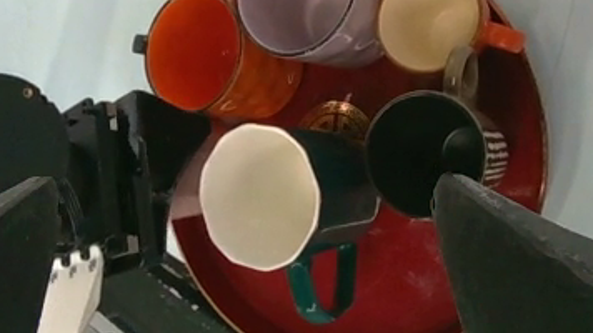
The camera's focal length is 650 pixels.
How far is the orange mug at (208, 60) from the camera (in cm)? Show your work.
Actual span ≈ 10.8 cm
Edge pixels: (159, 13), (267, 116)
Span in pixels = √((267 − 159)² + (116 − 13)²) = 149 px
Depth = focal length × actual span / span in pixels = 650 × 10.8 / 149 = 47.1 cm
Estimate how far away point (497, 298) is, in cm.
11.4
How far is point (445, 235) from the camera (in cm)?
14.4
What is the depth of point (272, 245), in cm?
36.7
